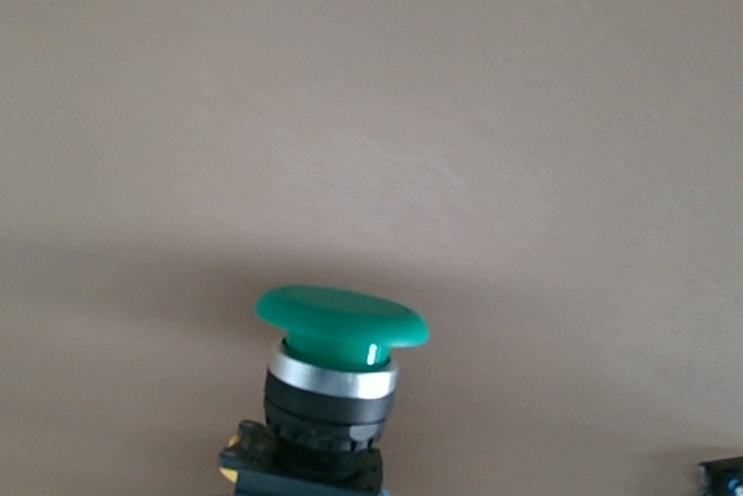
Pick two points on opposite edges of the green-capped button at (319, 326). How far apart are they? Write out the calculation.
Actual size ≈ 3.8 cm
Endpoints: (262, 318), (423, 341)
Apparent size = sqrt((423 - 262)^2 + (341 - 318)^2) = 163 px
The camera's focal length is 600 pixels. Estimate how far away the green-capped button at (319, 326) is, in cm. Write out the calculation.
Depth = focal length * actual size / apparent size = 600 * 3.8 / 163 = 14.0 cm
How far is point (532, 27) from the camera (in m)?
0.242
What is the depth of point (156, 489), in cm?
27.0
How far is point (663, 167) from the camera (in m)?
0.251
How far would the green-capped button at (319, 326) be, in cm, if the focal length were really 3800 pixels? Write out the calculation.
Depth = focal length * actual size / apparent size = 3800 * 3.8 / 163 = 88.6 cm
